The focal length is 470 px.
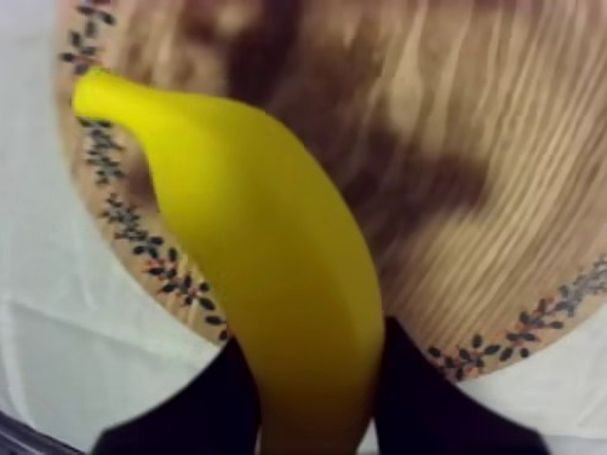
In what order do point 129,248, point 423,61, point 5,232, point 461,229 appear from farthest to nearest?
point 5,232 → point 129,248 → point 461,229 → point 423,61

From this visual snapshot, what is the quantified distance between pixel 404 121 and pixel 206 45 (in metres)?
0.09

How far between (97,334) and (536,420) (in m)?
0.28

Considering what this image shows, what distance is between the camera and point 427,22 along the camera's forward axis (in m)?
0.18

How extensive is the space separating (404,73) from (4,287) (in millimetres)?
279

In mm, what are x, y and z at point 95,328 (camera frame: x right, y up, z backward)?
(-130, -62, -267)

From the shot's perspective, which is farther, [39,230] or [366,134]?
[39,230]

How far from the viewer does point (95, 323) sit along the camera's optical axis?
0.27 metres

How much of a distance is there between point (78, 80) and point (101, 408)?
0.727 ft

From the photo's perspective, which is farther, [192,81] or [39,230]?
[39,230]

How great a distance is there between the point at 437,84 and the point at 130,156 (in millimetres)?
145

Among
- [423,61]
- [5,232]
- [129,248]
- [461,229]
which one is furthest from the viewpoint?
[5,232]

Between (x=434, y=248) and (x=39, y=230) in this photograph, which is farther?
(x=39, y=230)

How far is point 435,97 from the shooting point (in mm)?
188

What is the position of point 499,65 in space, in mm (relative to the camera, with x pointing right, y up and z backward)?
(82, 69, -177)

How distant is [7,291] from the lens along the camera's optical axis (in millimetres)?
270

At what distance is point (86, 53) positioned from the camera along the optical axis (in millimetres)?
196

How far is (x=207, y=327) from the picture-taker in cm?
24.1

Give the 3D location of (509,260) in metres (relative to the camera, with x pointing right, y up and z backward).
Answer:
(0.097, -0.016, -0.206)

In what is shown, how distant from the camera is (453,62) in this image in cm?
18.1

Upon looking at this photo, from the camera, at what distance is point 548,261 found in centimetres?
20.1

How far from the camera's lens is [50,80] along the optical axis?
21.3 cm

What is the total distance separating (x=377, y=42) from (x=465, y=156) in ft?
0.20
